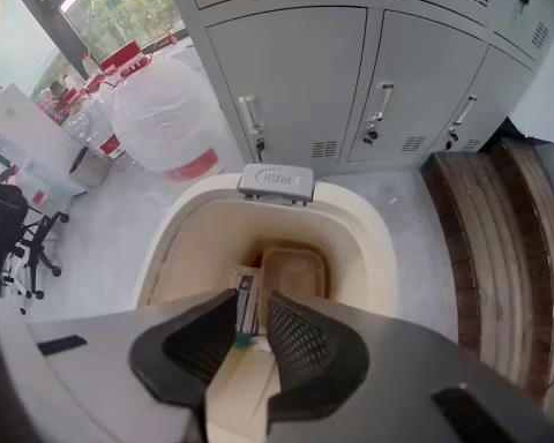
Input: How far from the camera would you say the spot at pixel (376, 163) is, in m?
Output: 0.526 m
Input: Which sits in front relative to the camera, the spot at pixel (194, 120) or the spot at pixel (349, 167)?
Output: the spot at pixel (194, 120)
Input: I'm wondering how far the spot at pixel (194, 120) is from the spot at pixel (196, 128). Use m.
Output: 0.019 m
